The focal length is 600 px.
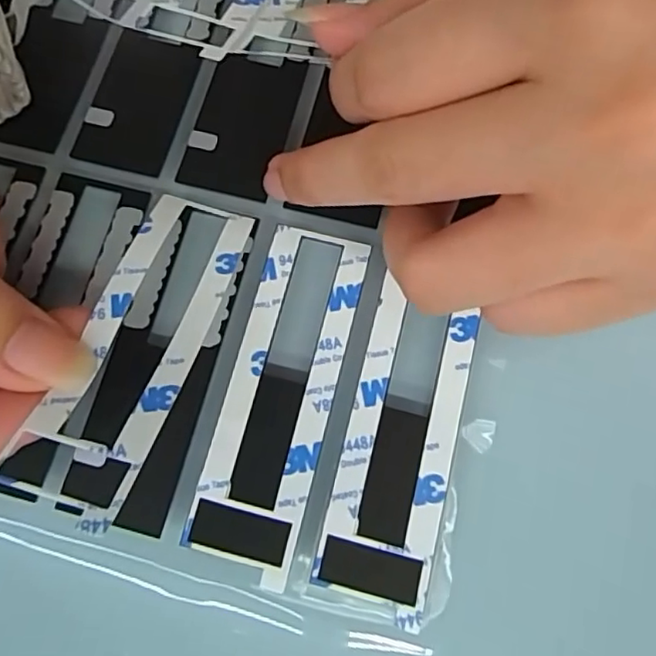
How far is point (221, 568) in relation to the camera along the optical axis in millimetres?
149

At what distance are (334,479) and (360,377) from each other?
0.027 m

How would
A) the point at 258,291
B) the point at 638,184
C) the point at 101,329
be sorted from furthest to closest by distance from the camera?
1. the point at 258,291
2. the point at 101,329
3. the point at 638,184

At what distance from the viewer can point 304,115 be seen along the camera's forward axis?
17.8 centimetres

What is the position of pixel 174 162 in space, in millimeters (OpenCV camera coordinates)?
(-45, -49, 175)

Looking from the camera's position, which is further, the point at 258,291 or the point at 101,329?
the point at 258,291

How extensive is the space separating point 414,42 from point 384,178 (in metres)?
0.027

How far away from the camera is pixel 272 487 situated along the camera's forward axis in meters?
0.154

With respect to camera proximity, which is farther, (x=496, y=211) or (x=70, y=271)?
(x=70, y=271)

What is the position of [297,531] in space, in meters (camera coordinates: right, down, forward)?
(-0.007, 0.049, 0.151)

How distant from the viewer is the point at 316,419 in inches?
6.18

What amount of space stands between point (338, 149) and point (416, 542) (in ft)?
0.314

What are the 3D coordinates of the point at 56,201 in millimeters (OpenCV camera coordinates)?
(-78, -37, 171)

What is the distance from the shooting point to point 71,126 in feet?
0.583

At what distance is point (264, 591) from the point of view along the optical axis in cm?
14.8

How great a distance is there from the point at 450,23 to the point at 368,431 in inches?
3.80

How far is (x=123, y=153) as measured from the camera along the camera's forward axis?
175mm

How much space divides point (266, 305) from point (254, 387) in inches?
0.89

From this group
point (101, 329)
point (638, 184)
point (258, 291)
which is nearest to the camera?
point (638, 184)

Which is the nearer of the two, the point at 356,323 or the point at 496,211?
the point at 496,211

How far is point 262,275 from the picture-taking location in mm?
166

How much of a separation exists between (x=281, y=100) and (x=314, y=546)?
126mm

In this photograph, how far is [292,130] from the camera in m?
0.178
